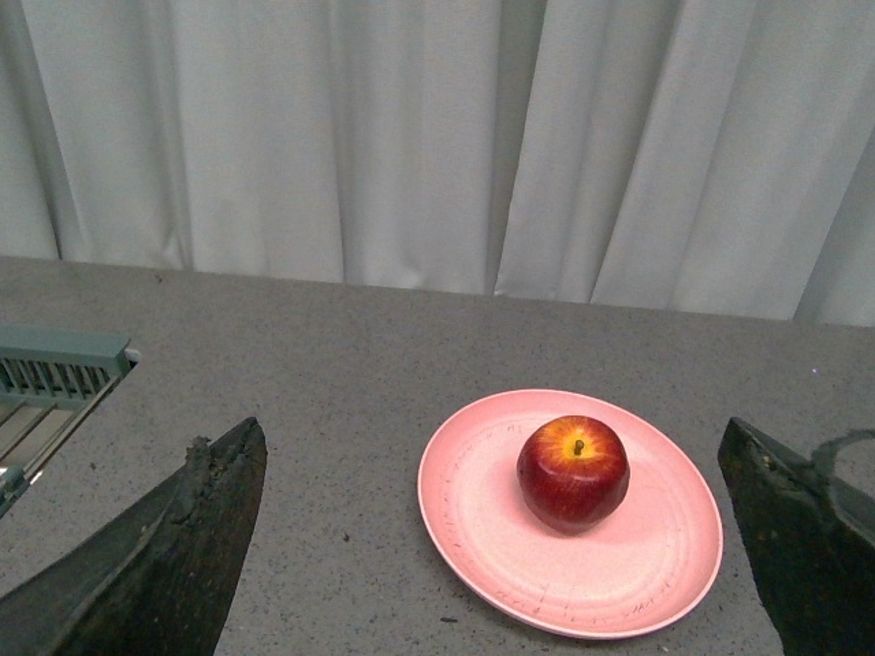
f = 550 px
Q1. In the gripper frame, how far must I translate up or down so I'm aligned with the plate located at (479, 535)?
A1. 26.4 centimeters down

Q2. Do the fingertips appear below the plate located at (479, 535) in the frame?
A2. no

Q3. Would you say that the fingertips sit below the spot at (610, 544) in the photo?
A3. no

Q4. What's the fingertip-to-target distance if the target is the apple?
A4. 29.4 centimeters

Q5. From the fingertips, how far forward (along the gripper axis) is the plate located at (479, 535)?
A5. 19.8 centimeters

